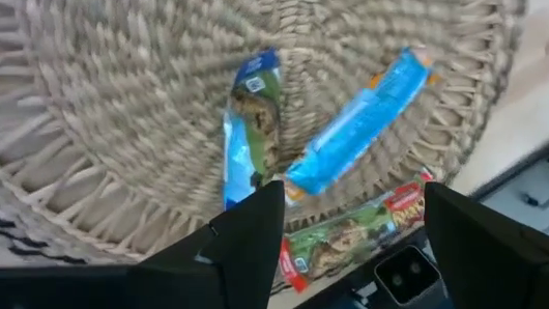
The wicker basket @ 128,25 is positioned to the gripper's left.
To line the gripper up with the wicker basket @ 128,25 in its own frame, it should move 10 centimeters to the left and 5 centimeters up.
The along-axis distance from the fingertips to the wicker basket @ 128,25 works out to 7 centimeters.
